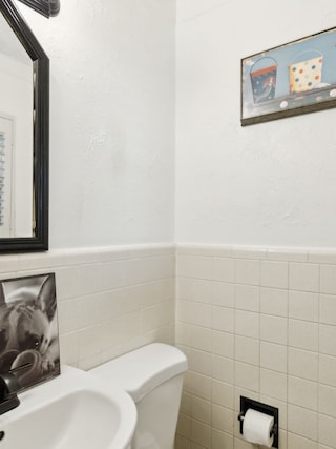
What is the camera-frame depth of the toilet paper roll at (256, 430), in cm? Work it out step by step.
Edge pixels: (257, 410), (257, 444)
True size across the view ≈ 13.4 cm
Size in the image = 444 − 410 = 34 px
Focal length ≈ 330 px
Depth = focal length × true size / size in the image = 330 × 13.4 / 34 = 130.1 cm
